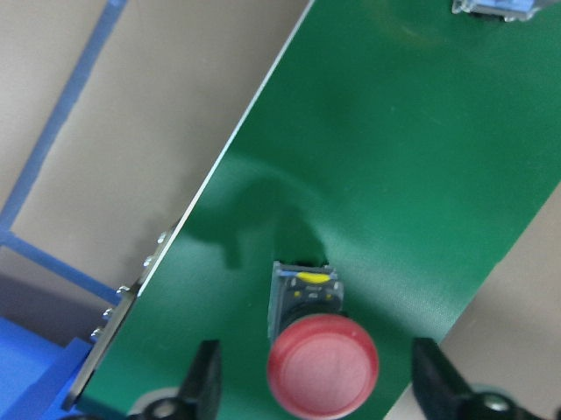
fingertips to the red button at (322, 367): 0.6 inches.
